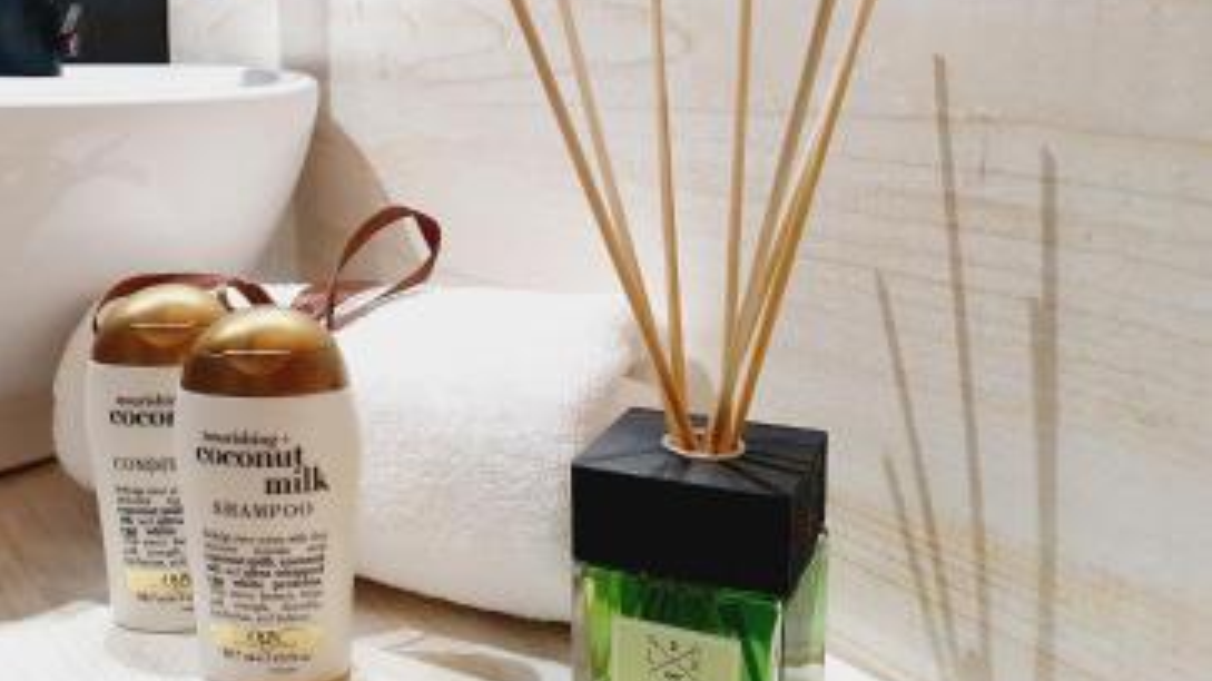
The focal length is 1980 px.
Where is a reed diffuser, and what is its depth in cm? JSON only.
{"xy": [706, 475], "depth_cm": 57.1}
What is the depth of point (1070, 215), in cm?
57.2
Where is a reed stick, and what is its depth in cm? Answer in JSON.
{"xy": [736, 171], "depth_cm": 61.7}
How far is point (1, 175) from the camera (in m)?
0.708
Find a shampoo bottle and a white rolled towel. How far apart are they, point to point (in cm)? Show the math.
Shampoo bottle: pixel (268, 499), depth ≈ 61.9 cm
White rolled towel: pixel (455, 435), depth ≈ 66.3 cm
Gap across the image ≈ 6.2 cm
Depth gap = 66.3 − 61.9 = 4.4 cm
Total distance = √(gap across the image² + depth gap²) = √(6.2² + 4.4²) = 7.6 cm
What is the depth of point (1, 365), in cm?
77.9
